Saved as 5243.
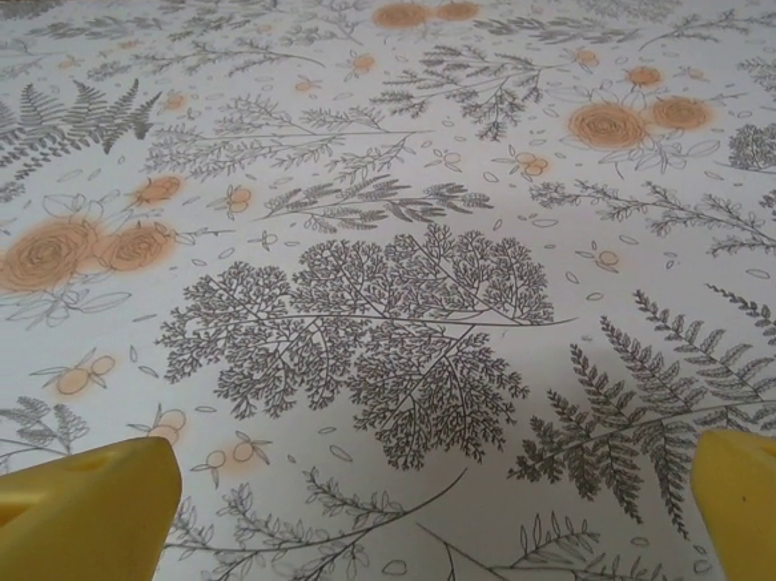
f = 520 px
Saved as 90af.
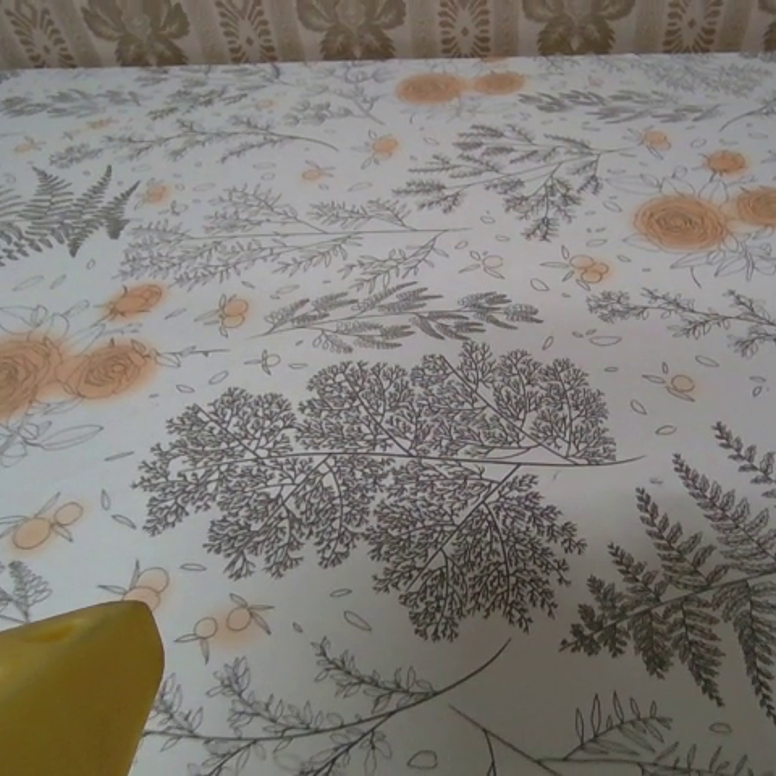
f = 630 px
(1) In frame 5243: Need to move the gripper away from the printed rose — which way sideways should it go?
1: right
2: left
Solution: 2: left
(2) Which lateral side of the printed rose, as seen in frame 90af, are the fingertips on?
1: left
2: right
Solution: 1: left
